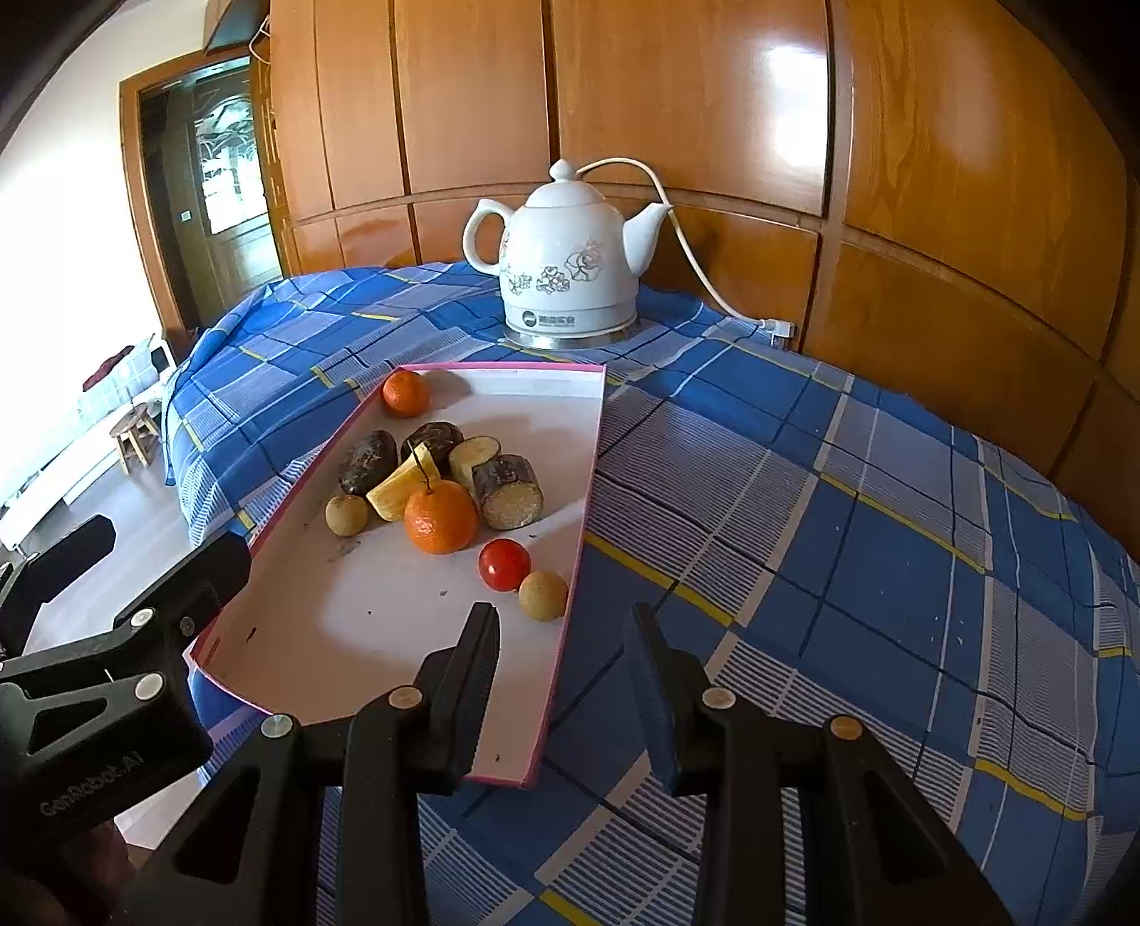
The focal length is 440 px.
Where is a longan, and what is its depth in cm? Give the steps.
Pixel: (543, 595)
Edges: (539, 621), (546, 570)
Size in the image = sqrt((546 - 539)^2 + (621 - 570)^2) = 51 px
Real size: about 2.4 cm
Depth = focal length * real size / size in the image = 440 * 2.4 / 51 = 20.7 cm
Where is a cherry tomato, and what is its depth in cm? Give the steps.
Pixel: (504, 564)
Edges: (487, 586), (518, 543)
Size in the image = sqrt((518 - 487)^2 + (586 - 543)^2) = 53 px
Real size: about 2.6 cm
Depth = focal length * real size / size in the image = 440 * 2.6 / 53 = 21.6 cm
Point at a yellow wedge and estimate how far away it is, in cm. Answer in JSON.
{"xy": [398, 484], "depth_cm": 23.8}
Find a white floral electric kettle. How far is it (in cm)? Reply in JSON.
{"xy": [571, 257], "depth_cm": 36.8}
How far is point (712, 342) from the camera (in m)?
0.439
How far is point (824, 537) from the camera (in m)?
0.245
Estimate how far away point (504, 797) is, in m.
0.148
